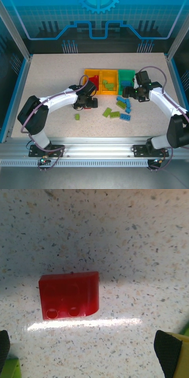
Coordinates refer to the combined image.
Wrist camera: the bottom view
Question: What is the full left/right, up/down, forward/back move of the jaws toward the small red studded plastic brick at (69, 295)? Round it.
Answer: 1 cm to the left, 1 cm up, 3 cm forward.

